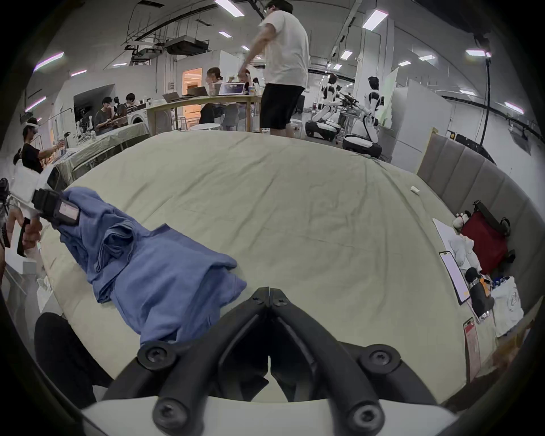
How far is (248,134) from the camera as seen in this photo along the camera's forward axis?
2.916 ft

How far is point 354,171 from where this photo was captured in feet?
1.932

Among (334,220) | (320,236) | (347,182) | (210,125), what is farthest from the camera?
(210,125)

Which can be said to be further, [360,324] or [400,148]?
[400,148]

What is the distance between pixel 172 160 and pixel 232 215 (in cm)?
42.6

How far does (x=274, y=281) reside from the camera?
220 mm

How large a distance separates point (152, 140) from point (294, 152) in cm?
95.5

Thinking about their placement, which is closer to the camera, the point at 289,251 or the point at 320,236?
the point at 289,251

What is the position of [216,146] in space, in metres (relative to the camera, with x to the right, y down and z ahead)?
(-0.256, -0.324, 0.660)

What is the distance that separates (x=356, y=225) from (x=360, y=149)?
2.619 m

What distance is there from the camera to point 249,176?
1.475 feet

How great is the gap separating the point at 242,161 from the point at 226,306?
47.4 centimetres

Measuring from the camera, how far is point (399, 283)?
8.62 inches

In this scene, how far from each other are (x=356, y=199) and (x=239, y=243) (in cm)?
34.5

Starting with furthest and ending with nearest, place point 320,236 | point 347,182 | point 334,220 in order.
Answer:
point 347,182, point 334,220, point 320,236

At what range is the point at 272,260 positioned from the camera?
0.811 ft

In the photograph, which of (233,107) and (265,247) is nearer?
(265,247)

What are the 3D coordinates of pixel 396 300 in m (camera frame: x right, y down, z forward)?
(0.206, 0.138, 0.195)

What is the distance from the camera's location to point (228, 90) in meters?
1.493

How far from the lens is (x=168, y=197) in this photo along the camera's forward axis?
1.124ft

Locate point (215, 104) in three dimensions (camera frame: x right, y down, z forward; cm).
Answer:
(-93.8, -186.9, 211.8)

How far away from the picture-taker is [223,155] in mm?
570

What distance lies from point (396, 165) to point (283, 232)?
3.182 m
